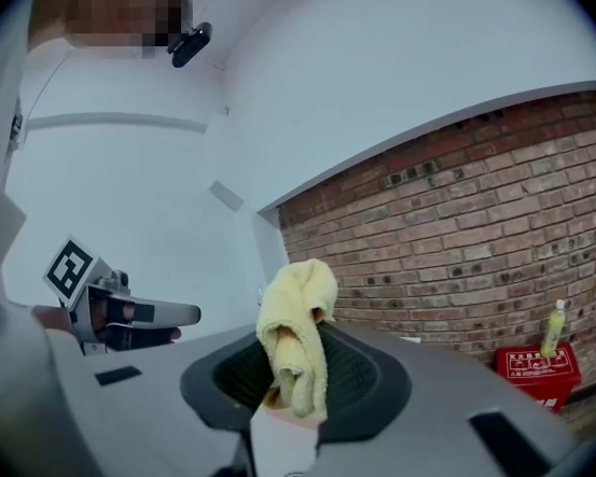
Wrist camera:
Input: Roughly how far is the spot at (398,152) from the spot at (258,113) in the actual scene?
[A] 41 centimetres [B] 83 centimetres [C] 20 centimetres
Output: [B]
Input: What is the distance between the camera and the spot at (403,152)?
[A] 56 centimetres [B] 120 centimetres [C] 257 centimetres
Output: [A]
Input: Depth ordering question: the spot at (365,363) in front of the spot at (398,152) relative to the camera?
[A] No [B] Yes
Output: [B]
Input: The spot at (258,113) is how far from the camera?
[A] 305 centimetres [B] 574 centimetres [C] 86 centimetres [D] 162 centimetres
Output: [C]
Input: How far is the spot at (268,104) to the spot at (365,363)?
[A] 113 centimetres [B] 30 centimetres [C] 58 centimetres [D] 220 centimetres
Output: [A]
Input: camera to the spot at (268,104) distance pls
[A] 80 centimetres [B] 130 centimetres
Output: [A]
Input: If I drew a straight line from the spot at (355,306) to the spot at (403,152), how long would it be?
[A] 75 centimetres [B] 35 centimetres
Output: [A]
